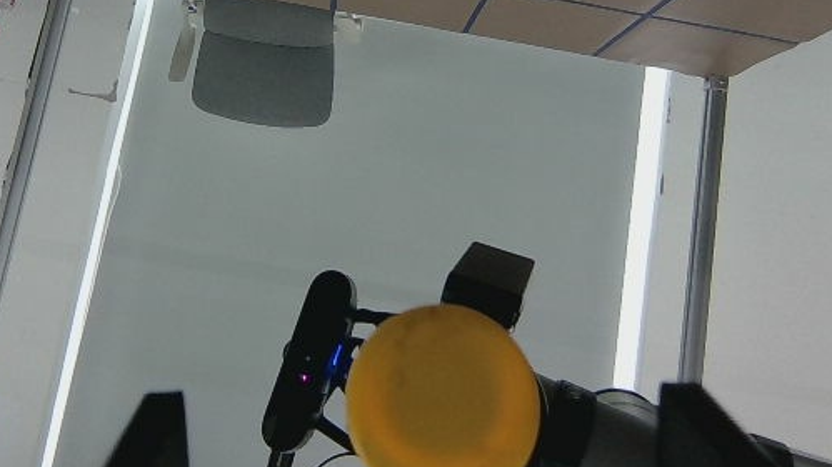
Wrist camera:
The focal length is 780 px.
Q1. right shift needed to reach the spot at [444, 402]?
A1. yes

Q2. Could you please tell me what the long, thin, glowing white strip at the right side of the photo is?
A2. A strip light

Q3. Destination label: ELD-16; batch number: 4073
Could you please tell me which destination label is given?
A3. ELD-16

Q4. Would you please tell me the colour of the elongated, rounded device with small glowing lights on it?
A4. Black

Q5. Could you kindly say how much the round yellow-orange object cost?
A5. I'm sorry, but the photo can't show what it cost.

